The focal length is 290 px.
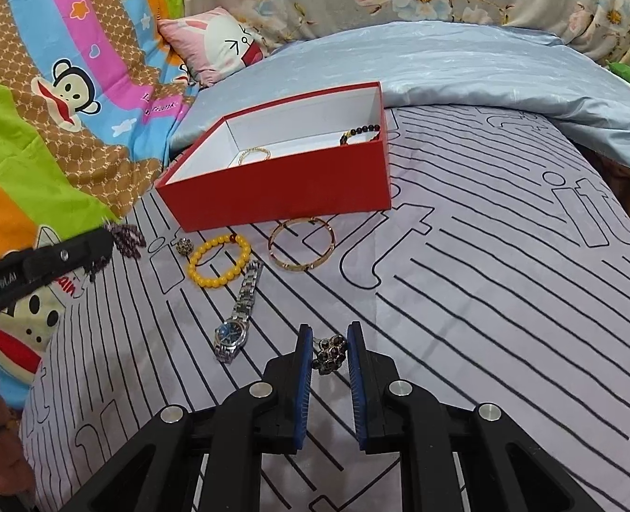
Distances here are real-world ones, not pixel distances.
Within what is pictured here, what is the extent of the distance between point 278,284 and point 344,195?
3.58 inches

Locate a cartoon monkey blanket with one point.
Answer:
[47, 101]

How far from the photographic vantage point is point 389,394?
0.230ft

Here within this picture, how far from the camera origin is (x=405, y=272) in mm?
197

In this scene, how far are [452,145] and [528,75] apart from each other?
1.067ft

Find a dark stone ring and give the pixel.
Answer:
(329,353)

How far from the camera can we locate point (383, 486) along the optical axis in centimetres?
11.0

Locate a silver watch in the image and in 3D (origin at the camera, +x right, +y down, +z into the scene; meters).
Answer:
[238,318], at (-0.057, 0.046, 0.207)

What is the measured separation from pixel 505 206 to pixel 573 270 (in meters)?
0.082

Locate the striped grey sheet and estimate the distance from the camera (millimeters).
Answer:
(494, 275), 170 millimeters

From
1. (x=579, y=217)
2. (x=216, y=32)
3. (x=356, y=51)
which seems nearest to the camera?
(x=579, y=217)

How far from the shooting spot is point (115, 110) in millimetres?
519

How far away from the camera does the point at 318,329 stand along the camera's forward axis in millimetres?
188

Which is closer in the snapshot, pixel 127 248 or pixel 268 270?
pixel 127 248

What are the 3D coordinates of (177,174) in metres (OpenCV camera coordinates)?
(-0.157, -0.092, 0.296)

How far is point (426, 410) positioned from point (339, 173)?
0.191 m

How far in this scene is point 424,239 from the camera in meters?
0.210

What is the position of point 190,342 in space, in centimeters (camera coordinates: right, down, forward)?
(-9.9, 6.7, 20.9)

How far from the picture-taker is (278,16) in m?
0.879

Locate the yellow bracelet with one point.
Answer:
(219,259)

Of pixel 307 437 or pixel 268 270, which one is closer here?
pixel 307 437

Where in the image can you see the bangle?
[301, 242]

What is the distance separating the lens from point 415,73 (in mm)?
405
